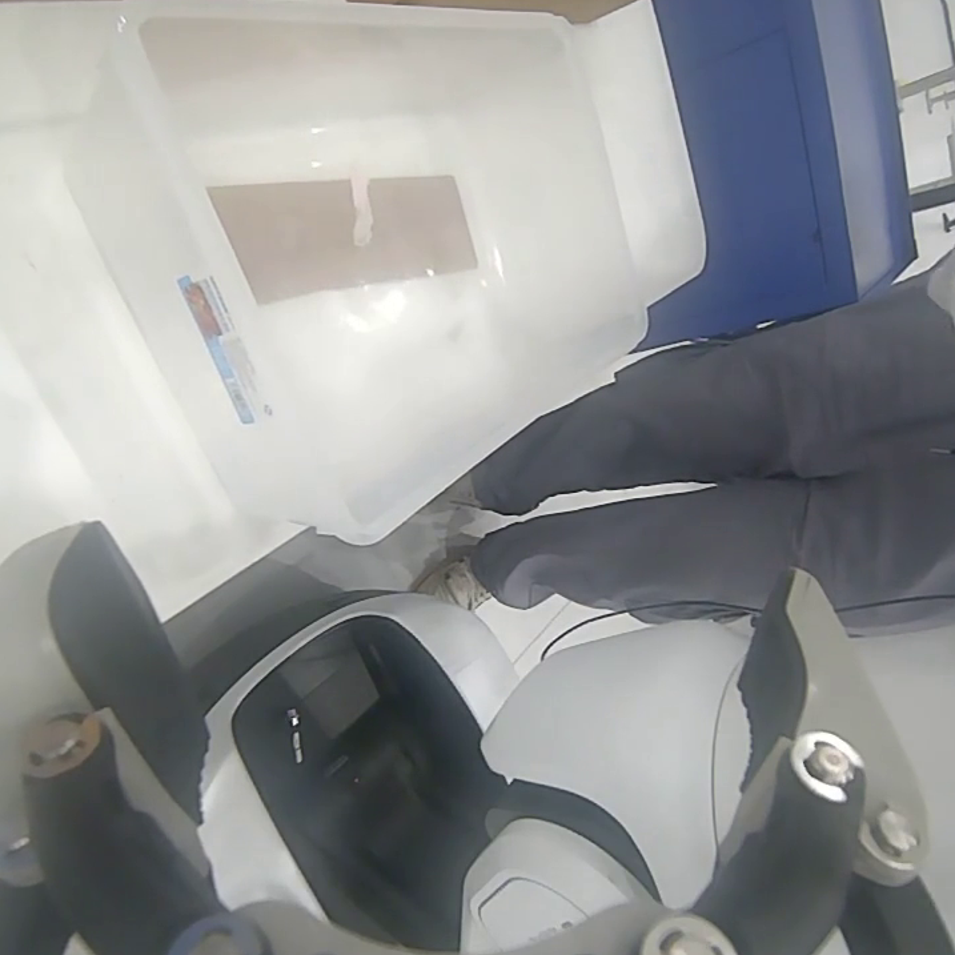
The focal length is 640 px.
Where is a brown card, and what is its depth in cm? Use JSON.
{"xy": [341, 237], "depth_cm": 36.9}
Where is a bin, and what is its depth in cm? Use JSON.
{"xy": [171, 285], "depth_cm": 24.8}
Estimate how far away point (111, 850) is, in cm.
6.7
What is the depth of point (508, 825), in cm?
46.2
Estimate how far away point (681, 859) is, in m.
0.367
